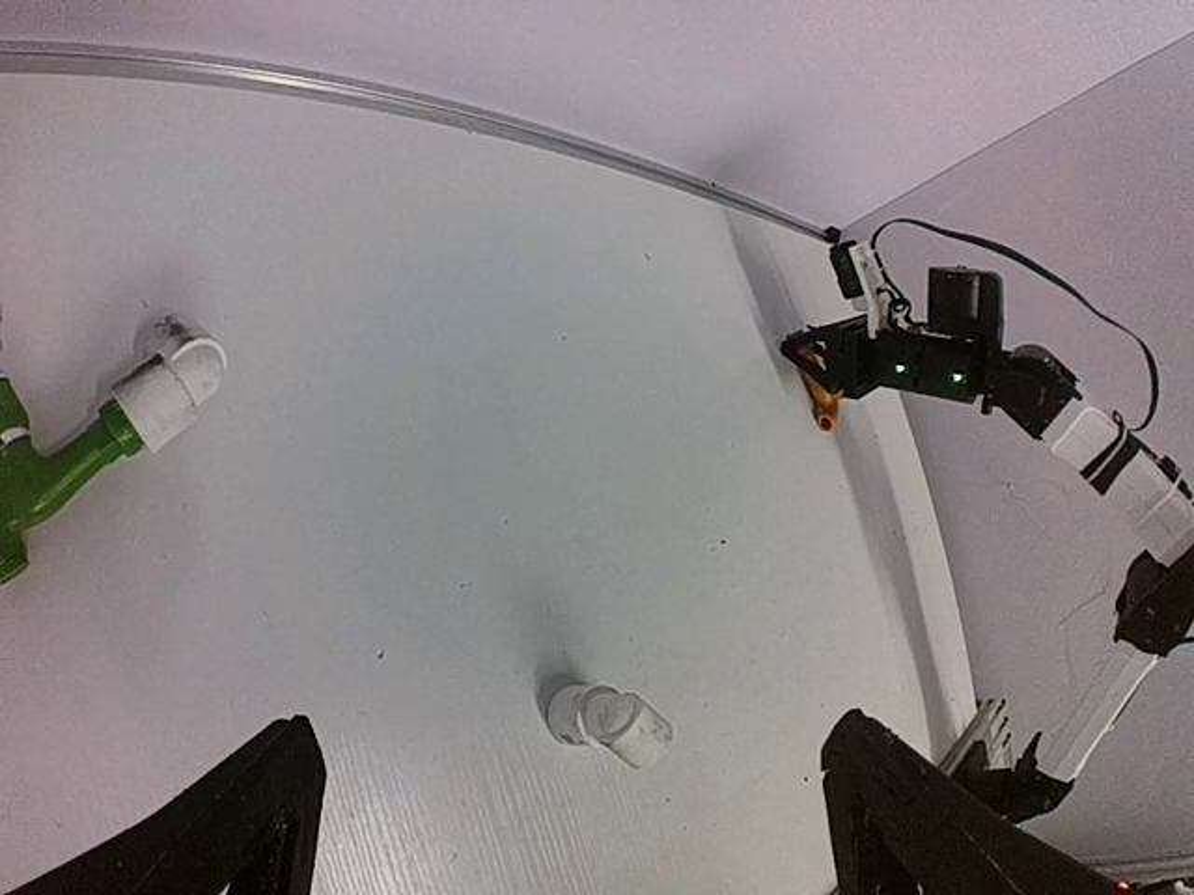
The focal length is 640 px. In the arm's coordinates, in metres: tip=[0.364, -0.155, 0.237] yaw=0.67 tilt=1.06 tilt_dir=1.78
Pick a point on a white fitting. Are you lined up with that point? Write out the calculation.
White fitting: at (586, 713)
Where the gripper would land if lowered straight down: (281, 715)
Gap right in the picture ≈ 0.158 m
Gap up in the picture ≈ 0.013 m
Picture right, in the arm's axes = (cos(yaw), sin(yaw)) = (cos(0.67), sin(0.67)) = (0.784, 0.621)
Picture up, in the arm's axes = (-sin(yaw), cos(yaw)) = (-0.621, 0.784)
Move = gap right * picture right + gap up * picture up = 0.158 * (0.784, 0.621) + 0.013 * (-0.621, 0.784) = (0.116, 0.108) m
Goal = tip + move = (0.364, -0.155) + (0.116, 0.108) = (0.480, -0.047) m
Length of the move = sqrt(0.116^2 + 0.108^2) = 0.158 m
Lined up (within 0.02 m)? 0.158 >= 0.02, so no
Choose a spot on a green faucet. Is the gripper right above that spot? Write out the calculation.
Green faucet: at (155, 401)
Where the gripper would land if lowered straight down: (281, 715)
Gap right in the picture ≈ -0.087 m
Gap up in the picture ≈ 0.122 m
Picture right, in the arm's axes = (cos(yaw), sin(yaw)) = (cos(0.67), sin(0.67)) = (0.784, 0.621)
Picture up, in the arm's axes = (-sin(yaw), cos(yaw)) = (-0.621, 0.784)
Move = gap right * picture right + gap up * picture up = -0.087 * (0.784, 0.621) + 0.122 * (-0.621, 0.784) = (-0.144, 0.042) m
Goal = tip + move = (0.364, -0.155) + (-0.144, 0.042) = (0.220, -0.113) m
Length of the move = sqrt((-0.144)^2 + 0.042^2) = 0.150 m
Lined up (within 0.02 m)? 0.150 >= 0.02, so no
